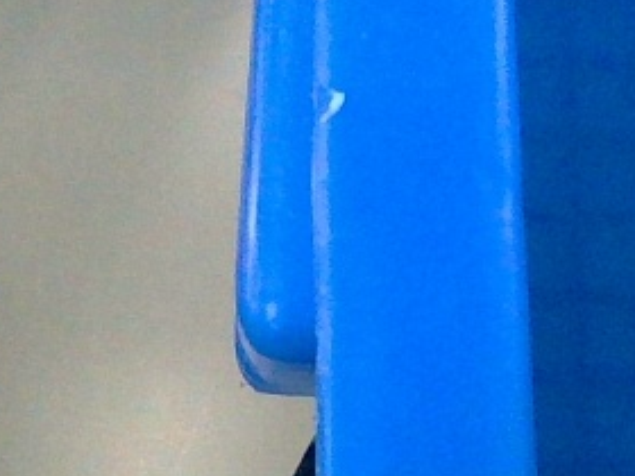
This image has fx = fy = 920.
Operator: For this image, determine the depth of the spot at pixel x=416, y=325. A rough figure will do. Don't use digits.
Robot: Seven centimetres.
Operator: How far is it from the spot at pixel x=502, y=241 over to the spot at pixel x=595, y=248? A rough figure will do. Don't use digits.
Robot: Seventeen centimetres.
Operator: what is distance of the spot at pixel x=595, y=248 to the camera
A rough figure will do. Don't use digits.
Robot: Twenty-three centimetres.
